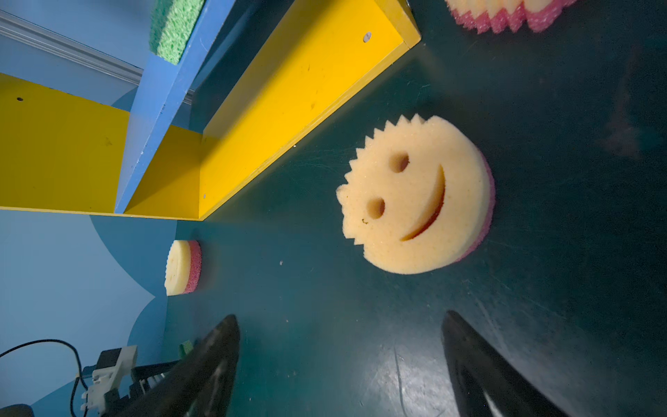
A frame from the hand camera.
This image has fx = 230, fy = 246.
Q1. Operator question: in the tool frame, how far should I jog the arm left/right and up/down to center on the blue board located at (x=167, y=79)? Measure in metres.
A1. 0.157 m to the left / 0.075 m up

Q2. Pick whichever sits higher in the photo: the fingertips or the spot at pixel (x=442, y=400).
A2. the fingertips

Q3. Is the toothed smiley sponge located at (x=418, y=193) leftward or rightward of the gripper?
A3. right

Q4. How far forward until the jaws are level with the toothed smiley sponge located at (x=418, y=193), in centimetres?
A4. 7.1 cm

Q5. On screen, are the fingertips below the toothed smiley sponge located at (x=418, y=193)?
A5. yes

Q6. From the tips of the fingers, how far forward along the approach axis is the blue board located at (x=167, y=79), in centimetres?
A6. 18.3 cm

